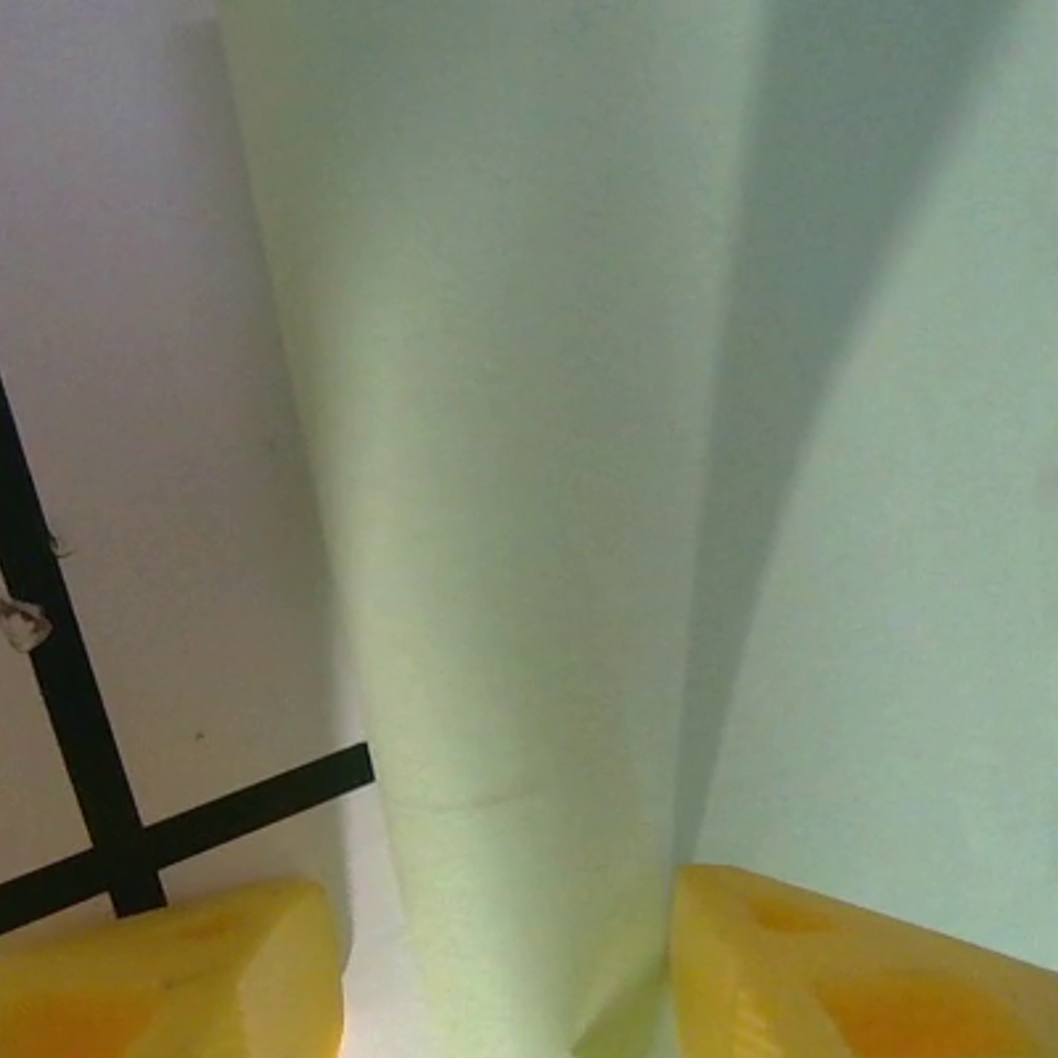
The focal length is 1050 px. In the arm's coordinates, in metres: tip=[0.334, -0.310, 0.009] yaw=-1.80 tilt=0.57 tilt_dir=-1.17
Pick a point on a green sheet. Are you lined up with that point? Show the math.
Green sheet: pixel (670, 273)
Where the gripper would land: (477, 907)
Offset right in the picture ≈ 0.019 m
Offset up in the picture ≈ 0.057 m
Picture right, in the arm's axes = (cos(yaw), sin(yaw)) = (cos(-1.80), sin(-1.80)) = (-0.227, -0.974)
Picture up, in the arm's axes = (-sin(yaw), cos(yaw)) = (0.974, -0.227)
Move = offset right · picture right + offset up · picture up = 0.019 · (-0.227, -0.974) + 0.057 · (0.974, -0.227) = (0.051, -0.031) m
New position = tip + move = (0.334, -0.310) + (0.051, -0.031) = (0.385, -0.341) m
Distance to move = √(0.051² + (-0.031)²) = 0.060 m
Lined up (within 0.02 m)? 0.060 ≥ 0.02, so no
